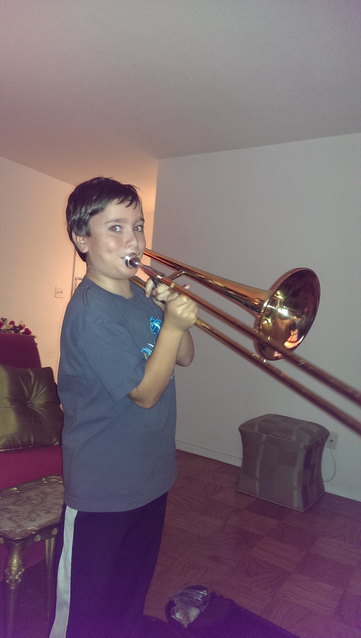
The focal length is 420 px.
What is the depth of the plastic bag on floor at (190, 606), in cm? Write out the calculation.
Edge pixels: (204, 587), (174, 619)
Actual size: about 12.8 cm
Size in the image = sqrt((204 - 174)^2 + (619 - 587)^2) = 44 px
Distance from the camera = focal length * actual size / size in the image = 420 * 12.8 / 44 = 122.2 cm
